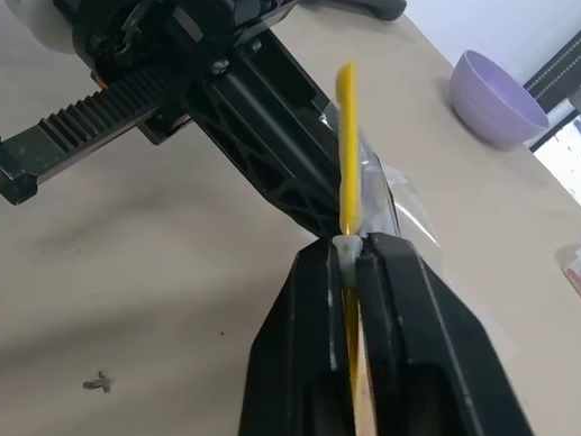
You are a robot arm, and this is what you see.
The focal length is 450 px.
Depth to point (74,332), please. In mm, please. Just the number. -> 139
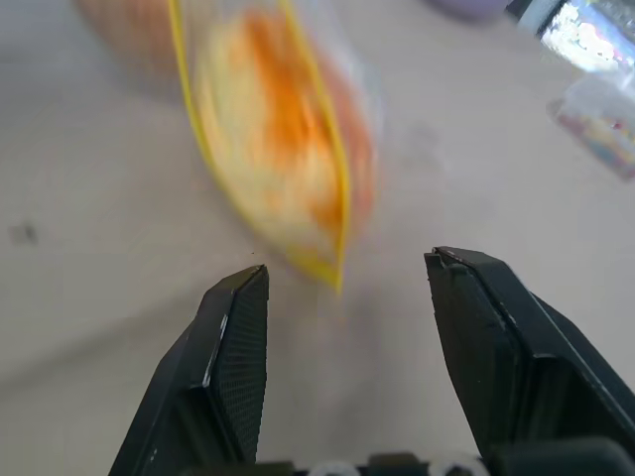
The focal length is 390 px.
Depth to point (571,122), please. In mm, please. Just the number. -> 334
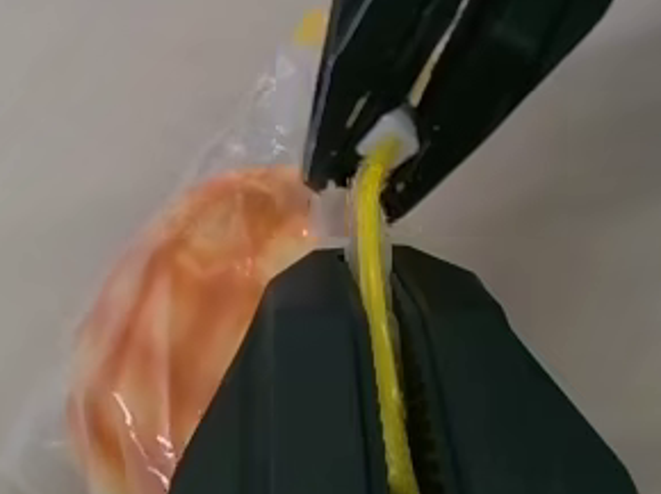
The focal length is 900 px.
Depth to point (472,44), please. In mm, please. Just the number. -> 126
